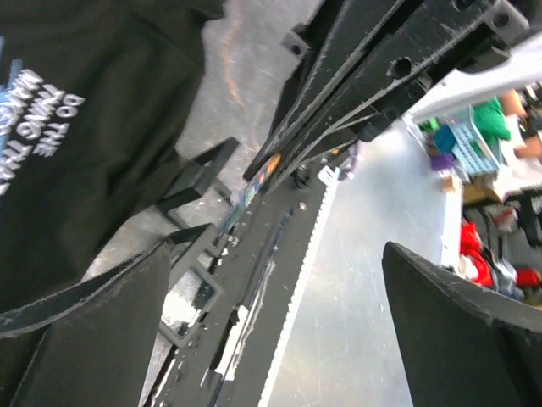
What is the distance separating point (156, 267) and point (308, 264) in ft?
1.182

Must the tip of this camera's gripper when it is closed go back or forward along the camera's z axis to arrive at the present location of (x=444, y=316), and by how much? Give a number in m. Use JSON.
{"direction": "back", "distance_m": 0.056}

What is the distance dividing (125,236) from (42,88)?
0.134m

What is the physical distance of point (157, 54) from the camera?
357 mm

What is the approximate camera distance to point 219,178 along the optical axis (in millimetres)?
403

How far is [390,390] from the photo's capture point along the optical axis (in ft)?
1.825

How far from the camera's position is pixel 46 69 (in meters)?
0.296

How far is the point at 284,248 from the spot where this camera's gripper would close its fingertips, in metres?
0.303

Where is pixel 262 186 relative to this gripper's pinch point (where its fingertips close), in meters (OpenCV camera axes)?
(-0.006, -0.027, 0.025)

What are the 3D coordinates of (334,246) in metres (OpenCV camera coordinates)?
(0.092, 0.061, 0.524)

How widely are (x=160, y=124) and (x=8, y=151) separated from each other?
0.122 metres

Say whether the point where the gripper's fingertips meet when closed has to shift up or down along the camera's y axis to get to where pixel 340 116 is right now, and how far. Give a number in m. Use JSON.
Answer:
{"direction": "up", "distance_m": 0.058}

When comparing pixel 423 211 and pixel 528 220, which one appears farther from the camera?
pixel 528 220

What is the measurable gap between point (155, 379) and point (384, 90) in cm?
29.3

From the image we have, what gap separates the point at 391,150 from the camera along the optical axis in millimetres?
717

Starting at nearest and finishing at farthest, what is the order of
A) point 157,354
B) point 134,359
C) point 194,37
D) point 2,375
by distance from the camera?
point 2,375, point 134,359, point 157,354, point 194,37

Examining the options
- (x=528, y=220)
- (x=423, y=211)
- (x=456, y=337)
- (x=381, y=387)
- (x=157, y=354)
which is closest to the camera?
(x=456, y=337)

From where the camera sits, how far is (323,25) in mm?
197

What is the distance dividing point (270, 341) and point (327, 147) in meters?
0.275

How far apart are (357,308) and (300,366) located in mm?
145

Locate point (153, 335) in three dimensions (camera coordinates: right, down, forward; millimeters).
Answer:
(-41, 46, 129)

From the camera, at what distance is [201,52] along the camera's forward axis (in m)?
0.394

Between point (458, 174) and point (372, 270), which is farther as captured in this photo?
point (458, 174)

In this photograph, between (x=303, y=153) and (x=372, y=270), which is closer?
(x=303, y=153)

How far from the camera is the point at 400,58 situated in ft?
0.504

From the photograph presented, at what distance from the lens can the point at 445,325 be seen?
0.303ft

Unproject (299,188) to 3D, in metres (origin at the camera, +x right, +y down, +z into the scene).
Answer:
(0.038, -0.020, 0.491)
